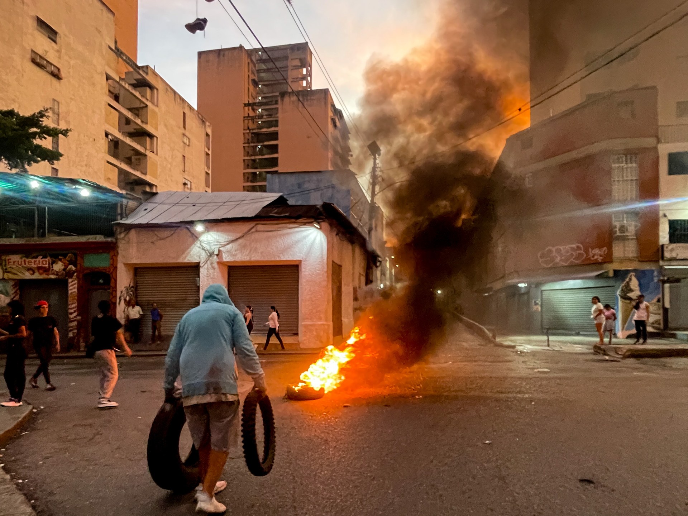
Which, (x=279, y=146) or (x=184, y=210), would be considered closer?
(x=184, y=210)

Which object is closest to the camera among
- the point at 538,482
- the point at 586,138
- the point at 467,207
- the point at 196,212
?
the point at 538,482

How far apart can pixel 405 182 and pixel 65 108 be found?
2810cm

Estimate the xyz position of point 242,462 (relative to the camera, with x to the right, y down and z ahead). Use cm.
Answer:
(-100, 202, 471)

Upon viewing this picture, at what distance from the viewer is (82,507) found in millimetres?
3697

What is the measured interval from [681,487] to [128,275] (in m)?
18.2

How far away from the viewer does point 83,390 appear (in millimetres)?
9016

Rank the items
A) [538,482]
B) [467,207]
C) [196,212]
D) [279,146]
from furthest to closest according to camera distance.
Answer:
[279,146] → [196,212] → [467,207] → [538,482]

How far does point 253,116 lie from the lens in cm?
5869

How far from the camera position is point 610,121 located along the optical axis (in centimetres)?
2180

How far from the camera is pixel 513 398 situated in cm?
737

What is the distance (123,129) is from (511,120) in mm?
37326

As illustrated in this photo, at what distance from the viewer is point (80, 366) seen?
13.1m

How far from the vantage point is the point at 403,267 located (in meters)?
16.6

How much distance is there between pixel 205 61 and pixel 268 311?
160 ft

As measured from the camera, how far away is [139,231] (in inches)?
712

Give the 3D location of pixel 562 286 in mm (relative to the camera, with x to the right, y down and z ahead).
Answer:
(10880, 1437, 23781)

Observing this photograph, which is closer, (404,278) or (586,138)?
(404,278)

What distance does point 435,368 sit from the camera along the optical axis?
429 inches

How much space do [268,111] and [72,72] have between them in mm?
30151

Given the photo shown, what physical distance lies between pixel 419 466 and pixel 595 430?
2.44 metres

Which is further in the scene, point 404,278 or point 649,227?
point 649,227

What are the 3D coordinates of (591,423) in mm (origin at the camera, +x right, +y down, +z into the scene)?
(3017, 2021, 5820)
